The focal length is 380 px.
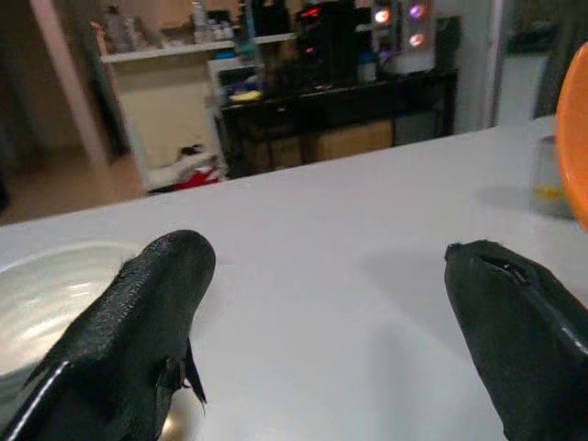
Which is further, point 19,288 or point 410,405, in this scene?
point 19,288

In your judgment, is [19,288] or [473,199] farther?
[473,199]

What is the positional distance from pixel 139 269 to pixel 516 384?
0.075 meters

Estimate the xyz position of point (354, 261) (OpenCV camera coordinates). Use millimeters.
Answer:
(57, 40, 374)

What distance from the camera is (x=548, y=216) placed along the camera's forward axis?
411 millimetres

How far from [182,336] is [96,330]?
0.079 ft

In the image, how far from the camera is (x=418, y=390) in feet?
0.761

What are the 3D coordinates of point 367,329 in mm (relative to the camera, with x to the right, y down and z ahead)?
(54, 82, 287)

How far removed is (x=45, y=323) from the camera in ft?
0.975

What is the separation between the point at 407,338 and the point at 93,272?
0.259 meters

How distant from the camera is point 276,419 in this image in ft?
0.748

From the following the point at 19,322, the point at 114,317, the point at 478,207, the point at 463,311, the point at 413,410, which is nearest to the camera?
the point at 114,317

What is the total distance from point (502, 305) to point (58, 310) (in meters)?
0.333

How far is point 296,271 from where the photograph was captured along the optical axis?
14.60 inches

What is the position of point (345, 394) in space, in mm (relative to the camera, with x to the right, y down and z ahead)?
(31, 109, 237)

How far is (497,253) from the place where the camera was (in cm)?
8.0

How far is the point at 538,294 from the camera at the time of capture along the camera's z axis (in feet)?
0.219

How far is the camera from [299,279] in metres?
0.357

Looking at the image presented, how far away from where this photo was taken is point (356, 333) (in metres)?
0.284

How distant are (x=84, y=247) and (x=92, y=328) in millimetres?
295

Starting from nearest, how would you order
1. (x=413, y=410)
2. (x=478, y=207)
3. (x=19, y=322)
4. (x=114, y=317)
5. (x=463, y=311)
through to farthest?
1. (x=114, y=317)
2. (x=463, y=311)
3. (x=413, y=410)
4. (x=19, y=322)
5. (x=478, y=207)

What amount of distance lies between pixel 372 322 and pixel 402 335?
26 mm

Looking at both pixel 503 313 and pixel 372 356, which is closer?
pixel 503 313
